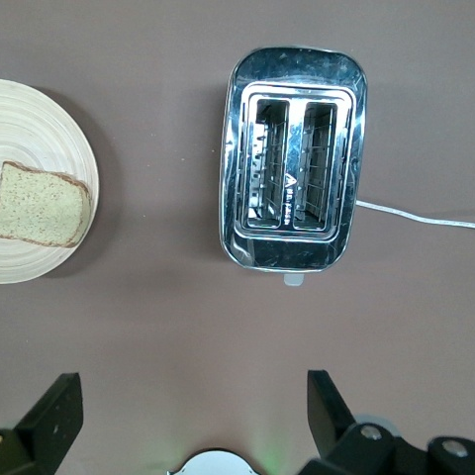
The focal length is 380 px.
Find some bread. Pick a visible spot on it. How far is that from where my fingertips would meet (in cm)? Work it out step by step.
Where the fingertips would meet: pixel (194, 378), depth ≈ 16.4 cm
Bread: pixel (43, 207), depth ≈ 58.0 cm
Ahead = object depth − fingertip depth = 58.0 − 16.4 = 41.6 cm
Right of the fingertips ≈ -25.8 cm
Down from the fingertips ≈ -10.8 cm
Total distance = √(ahead² + right² + down²) = √(41.6² + (-25.8)² + (-10.8)²) = 50.1 cm
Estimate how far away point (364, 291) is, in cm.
64.3
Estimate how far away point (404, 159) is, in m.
0.598
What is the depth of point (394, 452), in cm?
9.8
